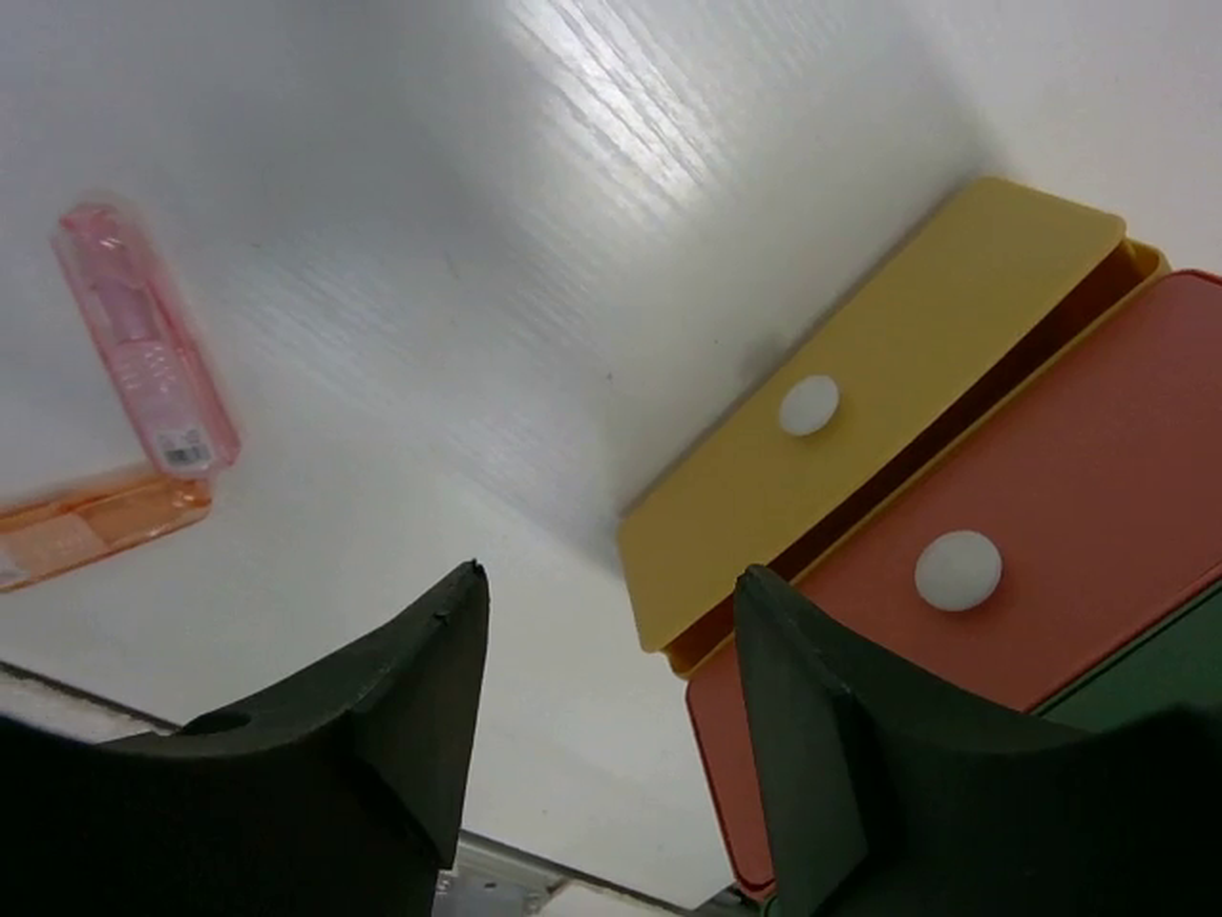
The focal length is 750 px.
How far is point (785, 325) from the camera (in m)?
0.267
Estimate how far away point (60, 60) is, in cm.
18.8
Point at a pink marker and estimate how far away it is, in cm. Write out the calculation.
Position in the image: (125, 295)
Edge pixels: (84, 203), (206, 477)
Size in pixels = sqrt((206 - 84)**2 + (477 - 203)**2) = 300 px
Actual size ~ 8.8 cm
Depth = focal length * actual size / size in pixels = 750 * 8.8 / 300 = 22.0 cm
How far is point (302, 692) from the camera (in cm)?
8.3
